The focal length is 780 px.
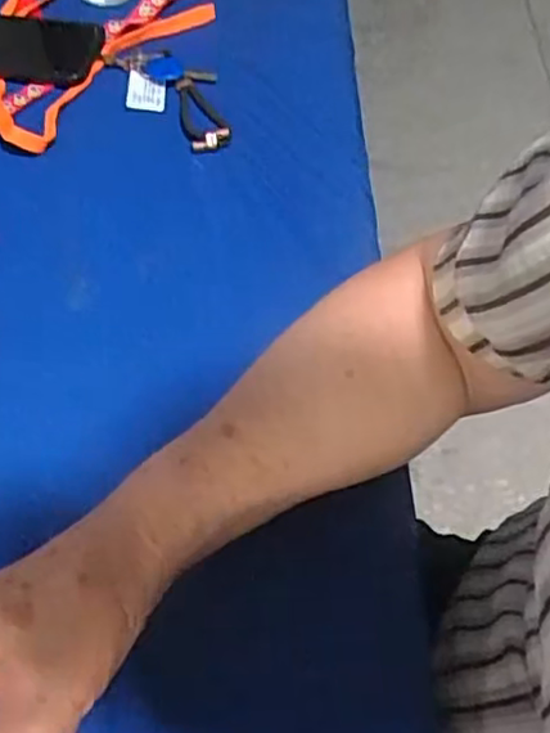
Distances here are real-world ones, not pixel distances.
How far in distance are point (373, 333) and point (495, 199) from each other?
0.280 ft

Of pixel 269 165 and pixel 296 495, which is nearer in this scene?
pixel 296 495

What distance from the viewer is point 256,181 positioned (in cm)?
56.9

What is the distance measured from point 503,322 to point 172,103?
391 mm

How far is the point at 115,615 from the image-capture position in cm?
28.9

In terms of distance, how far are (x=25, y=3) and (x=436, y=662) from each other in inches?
26.53

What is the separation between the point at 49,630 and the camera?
0.275m

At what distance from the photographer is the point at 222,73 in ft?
2.132

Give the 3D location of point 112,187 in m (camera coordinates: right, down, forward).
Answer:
(-0.116, -0.128, 0.542)

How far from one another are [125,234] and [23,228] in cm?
7.1

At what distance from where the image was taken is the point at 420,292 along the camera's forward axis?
40.0cm

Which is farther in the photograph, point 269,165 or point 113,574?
point 269,165

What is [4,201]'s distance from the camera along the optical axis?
0.534 meters

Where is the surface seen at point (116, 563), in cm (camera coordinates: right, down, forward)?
(-6.1, 7.5, 29.7)

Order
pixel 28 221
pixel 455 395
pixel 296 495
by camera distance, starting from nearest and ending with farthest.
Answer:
pixel 296 495 → pixel 455 395 → pixel 28 221

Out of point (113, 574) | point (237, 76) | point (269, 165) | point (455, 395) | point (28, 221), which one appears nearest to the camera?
point (113, 574)

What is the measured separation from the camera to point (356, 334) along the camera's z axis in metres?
0.389

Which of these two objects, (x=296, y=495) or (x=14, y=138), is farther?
(x=14, y=138)

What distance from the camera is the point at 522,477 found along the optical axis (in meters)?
1.282

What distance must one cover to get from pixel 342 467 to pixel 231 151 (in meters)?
0.301

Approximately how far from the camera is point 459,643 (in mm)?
425

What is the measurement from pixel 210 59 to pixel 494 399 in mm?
410

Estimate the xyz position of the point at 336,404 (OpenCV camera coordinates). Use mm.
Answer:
(29, 18, 375)
